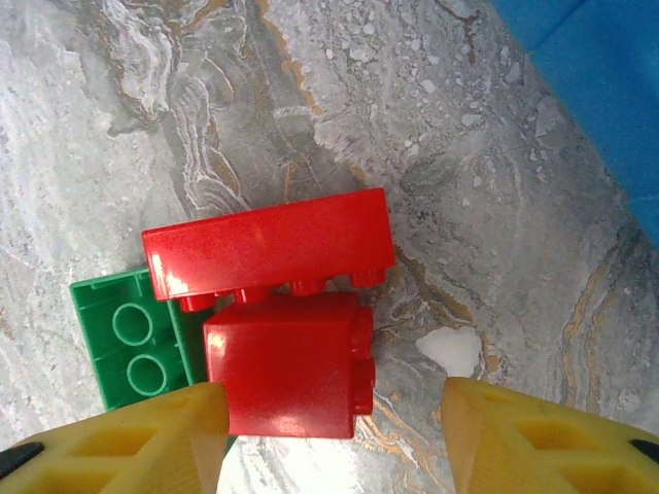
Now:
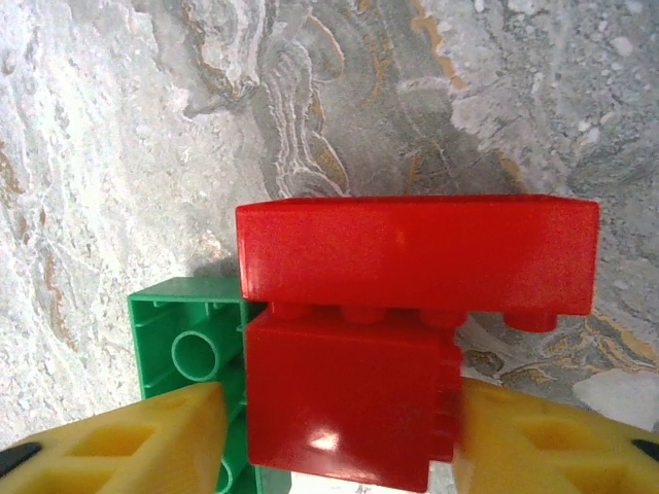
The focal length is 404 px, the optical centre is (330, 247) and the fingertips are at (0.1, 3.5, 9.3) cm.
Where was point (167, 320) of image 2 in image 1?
[105, 300]
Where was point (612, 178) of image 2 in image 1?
[430, 181]
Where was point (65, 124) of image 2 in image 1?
[4, 141]
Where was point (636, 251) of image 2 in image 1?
[451, 235]
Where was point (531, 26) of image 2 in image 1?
[366, 70]
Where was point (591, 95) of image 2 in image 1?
[411, 120]
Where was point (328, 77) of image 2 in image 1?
[222, 105]
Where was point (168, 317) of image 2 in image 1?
[106, 297]
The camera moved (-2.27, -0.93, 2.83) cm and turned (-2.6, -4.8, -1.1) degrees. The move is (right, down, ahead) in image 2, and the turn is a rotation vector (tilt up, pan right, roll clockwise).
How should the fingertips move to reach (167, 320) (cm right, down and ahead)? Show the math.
In image 1: (105, 300)
Lens distortion: small
Without the rotation = (105, 300) rotated by (2.6, 4.8, 1.1) degrees = (148, 276)
Parallax in y = 276 - 320 = -44 px
Pixels from centre = 276 - 247 = 29 px
Depth = (focal length * move down - pixels from centre * move ahead) / parallax = (404 * (-0.93) - 29 * 2.83) / (-44) = (-375.72 - 82.07) / (-44) = -457.79 / (-44) = 10.4 cm
Right of the camera = (x - centre x) * depth / focal length = (167 - 330) * 10.4 / 404 = -4.2 cm
Down from the camera = (y - centre y) * depth / focal length = (320 - 247) * 10.4 / 404 = 1.9 cm
Offset = (right, down, depth) - fingertips = (-4.2, 1.9, 10.4) - (0.1, 3.5, 9.3) = (-4.3, -1.6, 1.1) cm
Would the fingertips close on that exact spot? no
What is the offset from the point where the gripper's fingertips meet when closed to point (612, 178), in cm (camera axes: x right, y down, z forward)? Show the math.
In image 1: (430, 181)
Lens distortion: small
Without the rotation = (430, 181) rotated by (2.6, 4.8, 1.1) degrees = (469, 162)
Parallax in x = 469 - 612 = -143 px
Pixels from centre = 469 - 330 = 139 px
Depth = (focal length * move right - pixels from centre * move ahead) / parallax = (404 * (-2.27) - 139 * 2.83) / (-143) = (-917.08 - 393.37) / (-143) = -1310.45 / (-143) = 9.2 cm
Right of the camera = (x - centre x) * depth / focal length = (612 - 330) * 9.2 / 404 = 6.4 cm
Down from the camera = (y - centre y) * depth / focal length = (178 - 247) * 9.2 / 404 = -1.6 cm
Offset = (right, down, depth) - fingertips = (6.4, -1.6, 9.2) - (0.1, 3.5, 9.3) = (6.3, -5.1, -0.1) cm
Would the fingertips close on that exact spot? no
